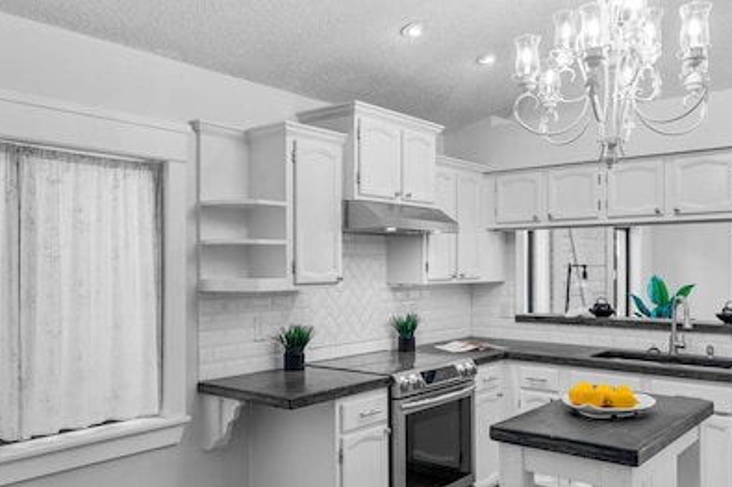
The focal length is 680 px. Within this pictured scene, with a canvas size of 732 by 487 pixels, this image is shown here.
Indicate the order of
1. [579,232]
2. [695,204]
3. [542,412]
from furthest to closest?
[579,232] > [695,204] > [542,412]

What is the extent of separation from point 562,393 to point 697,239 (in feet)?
4.79

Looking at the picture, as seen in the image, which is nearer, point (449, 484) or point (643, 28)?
point (643, 28)

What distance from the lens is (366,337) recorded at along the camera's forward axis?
14.3ft

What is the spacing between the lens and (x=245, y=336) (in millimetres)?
3611

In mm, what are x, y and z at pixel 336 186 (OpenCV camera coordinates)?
(-166, -315, 3742)

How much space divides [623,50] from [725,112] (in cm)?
206

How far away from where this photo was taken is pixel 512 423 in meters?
2.53

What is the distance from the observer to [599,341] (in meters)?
4.75

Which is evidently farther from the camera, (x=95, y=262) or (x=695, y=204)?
(x=695, y=204)

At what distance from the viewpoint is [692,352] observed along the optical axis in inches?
172

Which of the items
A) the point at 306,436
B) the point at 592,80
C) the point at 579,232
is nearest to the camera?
the point at 592,80

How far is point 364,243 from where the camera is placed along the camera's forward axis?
14.4 ft

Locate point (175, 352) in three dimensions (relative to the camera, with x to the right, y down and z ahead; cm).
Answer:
(-92, 53, 324)

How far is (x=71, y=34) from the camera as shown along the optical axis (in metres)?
2.94

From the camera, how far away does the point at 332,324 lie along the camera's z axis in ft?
13.6

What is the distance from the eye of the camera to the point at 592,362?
13.5 ft

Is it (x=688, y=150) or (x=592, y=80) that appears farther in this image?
(x=688, y=150)

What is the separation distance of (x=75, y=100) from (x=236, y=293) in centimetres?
121

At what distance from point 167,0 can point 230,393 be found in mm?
1807

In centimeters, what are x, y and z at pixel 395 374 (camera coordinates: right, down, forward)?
(15, 69, 354)

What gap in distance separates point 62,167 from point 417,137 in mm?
2162

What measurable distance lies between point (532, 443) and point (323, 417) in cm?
122
